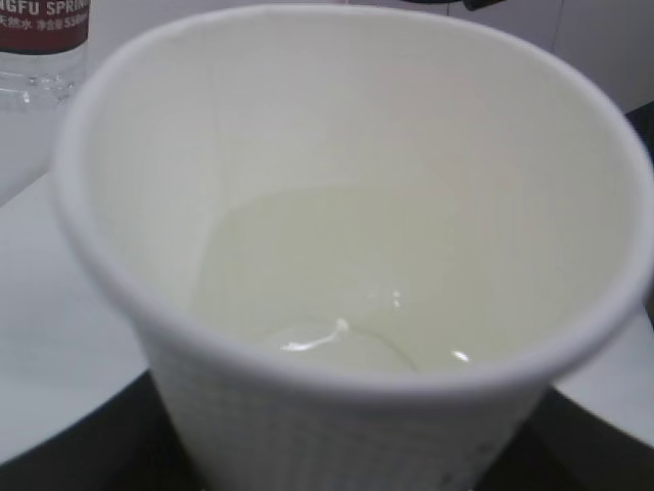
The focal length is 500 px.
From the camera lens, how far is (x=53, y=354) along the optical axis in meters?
0.358

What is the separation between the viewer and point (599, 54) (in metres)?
0.891

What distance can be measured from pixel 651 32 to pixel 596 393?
0.805 metres

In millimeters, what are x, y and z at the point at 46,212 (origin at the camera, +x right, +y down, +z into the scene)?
(-278, -16, 503)

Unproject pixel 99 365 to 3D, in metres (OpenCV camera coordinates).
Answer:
(-0.157, 0.095, 0.351)

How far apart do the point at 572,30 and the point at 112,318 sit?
0.867 meters

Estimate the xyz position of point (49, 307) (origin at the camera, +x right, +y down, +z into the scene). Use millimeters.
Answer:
(-216, 61, 395)

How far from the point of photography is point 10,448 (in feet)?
0.985

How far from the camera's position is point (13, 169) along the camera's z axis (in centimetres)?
53.9

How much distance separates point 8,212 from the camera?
19.71 inches

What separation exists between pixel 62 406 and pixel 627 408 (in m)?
0.356

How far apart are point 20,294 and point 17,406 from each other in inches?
4.49

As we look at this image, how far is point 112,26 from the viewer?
2.131 ft

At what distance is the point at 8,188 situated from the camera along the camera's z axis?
1.744 ft

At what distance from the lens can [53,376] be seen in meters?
0.342

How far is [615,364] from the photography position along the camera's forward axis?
1.113 feet
